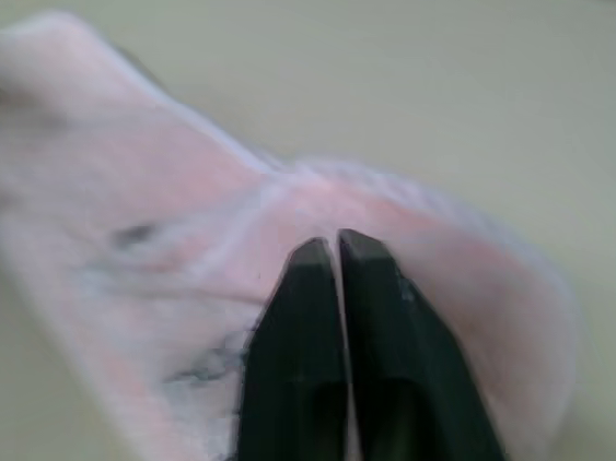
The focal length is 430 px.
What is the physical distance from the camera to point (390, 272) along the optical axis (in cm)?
7.4

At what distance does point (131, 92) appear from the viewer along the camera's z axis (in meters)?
0.235

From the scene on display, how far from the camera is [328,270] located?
0.256 feet

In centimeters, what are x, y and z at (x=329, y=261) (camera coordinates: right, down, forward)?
(0.4, 0.6, 8.2)

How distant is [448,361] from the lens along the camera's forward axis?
0.209 feet

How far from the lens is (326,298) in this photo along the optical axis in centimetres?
7.1

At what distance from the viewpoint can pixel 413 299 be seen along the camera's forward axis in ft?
0.229

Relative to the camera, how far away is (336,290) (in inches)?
2.93

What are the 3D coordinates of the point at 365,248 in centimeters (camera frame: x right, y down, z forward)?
(1.1, 0.3, 8.3)

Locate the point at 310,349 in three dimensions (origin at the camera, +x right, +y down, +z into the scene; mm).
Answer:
(0, 17, 63)

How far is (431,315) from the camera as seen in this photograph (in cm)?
6.9

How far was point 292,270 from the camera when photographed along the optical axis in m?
0.078
